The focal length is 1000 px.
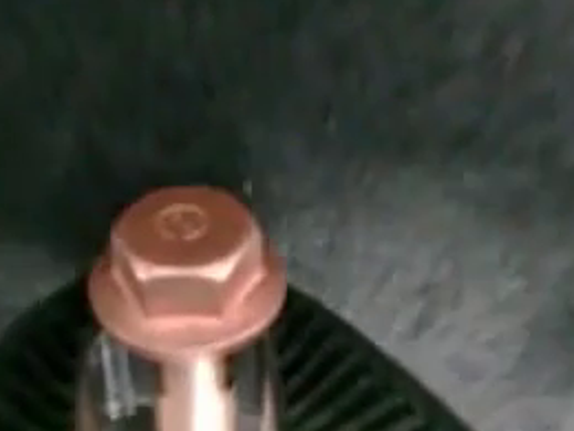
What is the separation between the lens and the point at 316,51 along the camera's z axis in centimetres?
9.9

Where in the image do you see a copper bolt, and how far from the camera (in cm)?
[188,279], 10.2 cm

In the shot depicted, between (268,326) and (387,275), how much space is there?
15mm

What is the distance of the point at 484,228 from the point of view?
109mm

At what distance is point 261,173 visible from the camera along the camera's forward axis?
0.357 ft

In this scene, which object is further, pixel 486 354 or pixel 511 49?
pixel 486 354

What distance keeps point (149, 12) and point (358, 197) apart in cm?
3.0

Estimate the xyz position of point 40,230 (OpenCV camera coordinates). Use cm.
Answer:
(-2.9, 0.2, 11.6)

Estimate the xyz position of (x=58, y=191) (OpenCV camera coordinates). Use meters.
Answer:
(-0.026, -0.003, 0.113)

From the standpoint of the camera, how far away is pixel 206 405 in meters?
0.116

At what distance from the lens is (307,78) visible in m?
0.101

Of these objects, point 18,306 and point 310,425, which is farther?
point 18,306

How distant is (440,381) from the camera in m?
0.124

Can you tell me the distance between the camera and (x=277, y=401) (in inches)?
4.07

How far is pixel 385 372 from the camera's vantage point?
0.105 metres

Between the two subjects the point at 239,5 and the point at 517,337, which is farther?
the point at 517,337

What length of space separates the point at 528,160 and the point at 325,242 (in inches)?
0.96
